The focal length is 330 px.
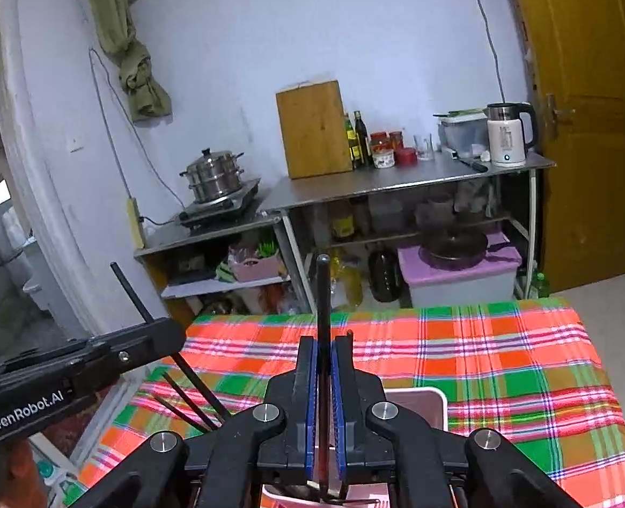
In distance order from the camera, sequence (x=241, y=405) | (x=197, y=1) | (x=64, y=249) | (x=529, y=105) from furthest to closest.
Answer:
(x=197, y=1), (x=64, y=249), (x=529, y=105), (x=241, y=405)

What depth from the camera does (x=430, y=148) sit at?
1.44 metres

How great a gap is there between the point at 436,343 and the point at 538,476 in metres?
0.45

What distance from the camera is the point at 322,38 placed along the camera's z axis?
1.34m

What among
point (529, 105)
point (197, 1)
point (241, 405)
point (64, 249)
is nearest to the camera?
point (241, 405)

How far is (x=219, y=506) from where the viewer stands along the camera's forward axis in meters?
0.05

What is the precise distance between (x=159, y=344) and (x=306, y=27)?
1.63m

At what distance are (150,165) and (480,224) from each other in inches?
66.17

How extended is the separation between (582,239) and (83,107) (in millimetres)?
2403

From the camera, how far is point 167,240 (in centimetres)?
139.6

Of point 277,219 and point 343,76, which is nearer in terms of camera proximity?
point 277,219

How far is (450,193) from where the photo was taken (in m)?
1.49

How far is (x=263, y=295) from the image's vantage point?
172.0 centimetres

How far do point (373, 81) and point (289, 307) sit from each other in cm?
116.9

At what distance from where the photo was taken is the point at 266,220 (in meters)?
1.25

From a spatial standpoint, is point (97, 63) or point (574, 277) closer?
point (97, 63)

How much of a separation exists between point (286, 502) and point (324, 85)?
1.55 meters

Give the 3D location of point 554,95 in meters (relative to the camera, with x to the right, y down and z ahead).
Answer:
(0.984, -0.660, 0.966)

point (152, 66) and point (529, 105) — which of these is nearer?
point (529, 105)

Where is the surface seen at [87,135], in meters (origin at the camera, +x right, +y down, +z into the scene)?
(-0.987, -0.525, 1.135)

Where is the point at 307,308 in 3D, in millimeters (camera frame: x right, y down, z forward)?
(-24, 243, 1467)

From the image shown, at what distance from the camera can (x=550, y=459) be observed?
231 millimetres

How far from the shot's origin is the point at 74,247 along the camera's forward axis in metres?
1.08
